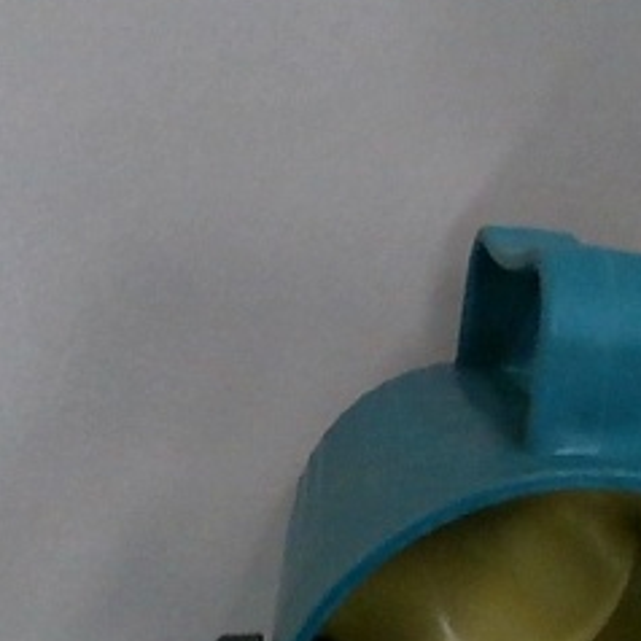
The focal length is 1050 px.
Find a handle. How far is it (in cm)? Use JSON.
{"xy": [569, 319], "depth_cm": 12.6}
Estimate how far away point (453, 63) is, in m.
0.27
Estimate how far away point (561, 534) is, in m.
0.21
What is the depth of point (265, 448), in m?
0.30
